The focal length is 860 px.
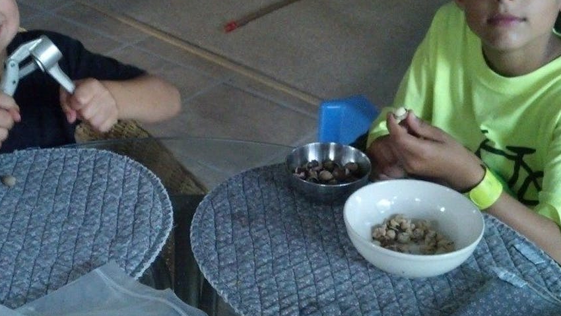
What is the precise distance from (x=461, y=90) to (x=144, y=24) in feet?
6.38

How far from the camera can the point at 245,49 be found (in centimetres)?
294

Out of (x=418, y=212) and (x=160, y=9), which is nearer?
(x=418, y=212)

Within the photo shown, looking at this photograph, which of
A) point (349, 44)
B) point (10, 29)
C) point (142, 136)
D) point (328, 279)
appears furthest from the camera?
point (349, 44)

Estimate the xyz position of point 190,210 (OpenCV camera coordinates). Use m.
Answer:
(-0.11, 0.07, 1.09)

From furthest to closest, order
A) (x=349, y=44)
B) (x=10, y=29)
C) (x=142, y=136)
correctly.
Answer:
(x=349, y=44) → (x=142, y=136) → (x=10, y=29)

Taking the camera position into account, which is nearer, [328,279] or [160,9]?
[328,279]

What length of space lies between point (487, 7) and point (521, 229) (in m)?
0.31

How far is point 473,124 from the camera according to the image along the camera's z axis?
1.32 m

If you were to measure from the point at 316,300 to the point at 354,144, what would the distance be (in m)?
0.54

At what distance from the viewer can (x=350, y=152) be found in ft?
3.75

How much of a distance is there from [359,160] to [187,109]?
60.6 inches

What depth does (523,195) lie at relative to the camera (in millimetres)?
1270

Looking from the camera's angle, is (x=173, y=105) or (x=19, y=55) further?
(x=173, y=105)

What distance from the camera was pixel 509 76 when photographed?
49.7 inches

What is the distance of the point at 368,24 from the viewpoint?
3.13 m

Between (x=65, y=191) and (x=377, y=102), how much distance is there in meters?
1.69

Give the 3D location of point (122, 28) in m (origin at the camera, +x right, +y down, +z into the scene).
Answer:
(-0.56, -0.46, 3.04)

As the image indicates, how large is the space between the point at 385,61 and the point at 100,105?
185 centimetres

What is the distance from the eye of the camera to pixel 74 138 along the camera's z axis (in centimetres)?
143

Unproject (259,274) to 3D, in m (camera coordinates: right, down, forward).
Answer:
(-0.02, 0.13, 0.94)

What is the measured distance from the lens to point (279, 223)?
3.34ft

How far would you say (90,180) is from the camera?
1.08 meters
